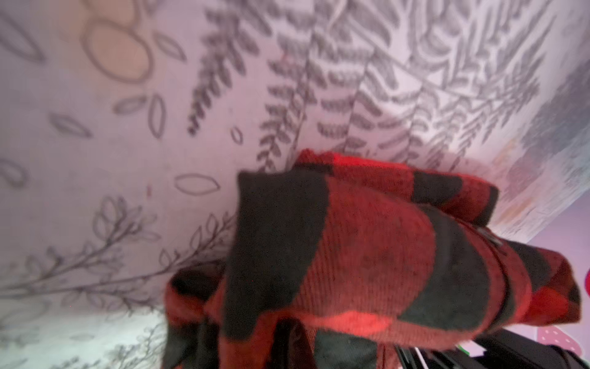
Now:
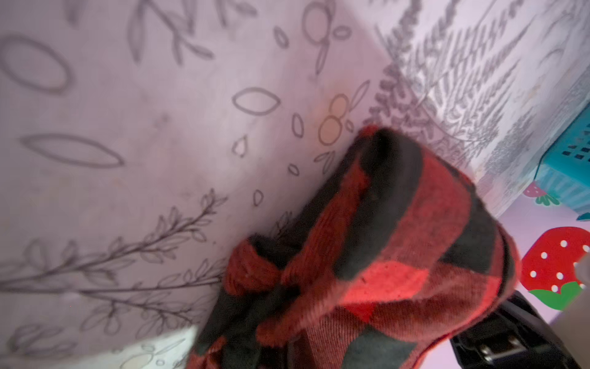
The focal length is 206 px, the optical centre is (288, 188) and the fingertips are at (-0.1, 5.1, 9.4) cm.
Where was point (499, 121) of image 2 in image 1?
[538, 69]
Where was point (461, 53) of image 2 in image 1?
out of view
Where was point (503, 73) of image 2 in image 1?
out of view
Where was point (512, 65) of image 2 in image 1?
out of view
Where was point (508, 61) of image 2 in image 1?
out of view
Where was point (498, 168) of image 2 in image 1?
[548, 146]
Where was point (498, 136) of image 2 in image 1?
[540, 94]
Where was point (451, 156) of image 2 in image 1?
[450, 122]
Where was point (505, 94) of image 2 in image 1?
[541, 19]
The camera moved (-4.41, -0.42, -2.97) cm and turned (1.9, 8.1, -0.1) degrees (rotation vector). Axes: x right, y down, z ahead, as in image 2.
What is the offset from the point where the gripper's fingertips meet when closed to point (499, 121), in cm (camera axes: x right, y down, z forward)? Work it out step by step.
In image 1: (538, 69)
Lens distortion: small
With the camera's turn undone = (538, 69) rotated by (-1.9, -8.1, 0.1) degrees = (473, 94)
Parallax in y = 94 - 121 = -27 px
Pixels from centre = 94 - 188 = -94 px
Depth = (focal length * move down - pixels from centre * move ahead) / parallax = (206 * (-0.42) - (-94) * (-2.97)) / (-27) = (-86.52 - 279.18) / (-27) = -365.7 / (-27) = 13.5 cm
Right of the camera ≈ 13.9 cm
Down from the camera ≈ -4.2 cm
Offset = (right, down, depth) - fingertips = (13.9, -4.2, 13.5) - (-0.1, 5.1, 9.4) = (14.0, -9.3, 4.1) cm
Between the fingers? no
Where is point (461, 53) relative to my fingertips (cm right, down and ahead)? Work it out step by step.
In image 1: out of view, so can't triangulate
Estimated depth ≈ 7.4 cm
Right of the camera ≈ 6.2 cm
Down from the camera ≈ -4.6 cm
Offset = (right, down, depth) - fingertips = (6.2, -4.6, 7.4) - (-0.1, 5.1, 9.4) = (6.3, -9.7, -2.0) cm
Between the fingers? no
